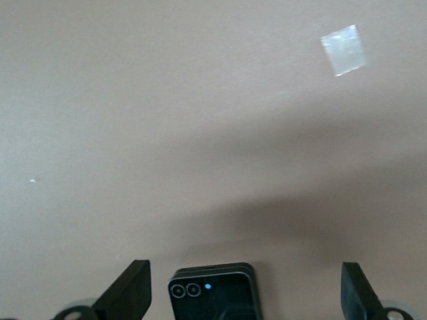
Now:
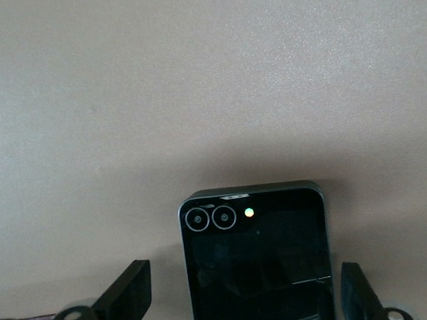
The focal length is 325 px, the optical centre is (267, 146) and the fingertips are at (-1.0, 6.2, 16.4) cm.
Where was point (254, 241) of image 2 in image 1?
[212, 302]
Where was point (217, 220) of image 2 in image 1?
[189, 291]
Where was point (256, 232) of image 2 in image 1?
[212, 297]
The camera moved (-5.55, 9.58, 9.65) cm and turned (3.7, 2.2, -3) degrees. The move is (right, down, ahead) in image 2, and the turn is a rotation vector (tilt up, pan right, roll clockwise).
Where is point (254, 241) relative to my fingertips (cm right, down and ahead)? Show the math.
In image 1: (212, 302)
Lens distortion: small
With the camera's turn undone = (212, 302) rotated by (-3.7, -2.2, 3) degrees = (188, 326)
Disparity in y = 326 − 241 = 85 px
Pixels from centre = 326 − 146 = 180 px
Depth = (focal length × move down − pixels from centre × move ahead) ÷ disparity = (325 × 9.58 − 180 × 9.65) ÷ 85 = (3113.5 − 1737) ÷ 85 = 1376.5 ÷ 85 = 16.2 cm
Right of the camera = (x − centre x) × depth ÷ focal length = (254 − 267) × 16.2 ÷ 325 = -0.6 cm
Down from the camera = (y − centre y) × depth ÷ focal length = (241 − 146) × 16.2 ÷ 325 = 4.7 cm
From the fingertips = (right, down, depth) − fingertips = (-0.6, 4.7, 16.2) − (-1.0, 6.2, 16.4) = (0.4, -1.5, -0.2) cm
Between the fingers? maybe
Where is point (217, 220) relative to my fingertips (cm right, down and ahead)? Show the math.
In image 1: (189, 291)
Lens distortion: small
With the camera's turn undone = (189, 291) rotated by (-3.7, -2.2, 3) degrees = (165, 314)
Disparity in y = 314 − 220 = 94 px
Pixels from centre = 314 − 146 = 168 px
Depth = (focal length × move down − pixels from centre × move ahead) ÷ disparity = (325 × 9.58 − 168 × 9.65) ÷ 94 = (3113.5 − 1621.2) ÷ 94 = 1492.3 ÷ 94 = 15.9 cm
Right of the camera = (x − centre x) × depth ÷ focal length = (217 − 267) × 15.9 ÷ 325 = -2.4 cm
Down from the camera = (y − centre y) × depth ÷ focal length = (220 − 146) × 15.9 ÷ 325 = 3.6 cm
From the fingertips = (right, down, depth) − fingertips = (-2.4, 3.6, 15.9) − (-1.0, 6.2, 16.4) = (-1.4, -2.6, -0.5) cm
Between the fingers? no
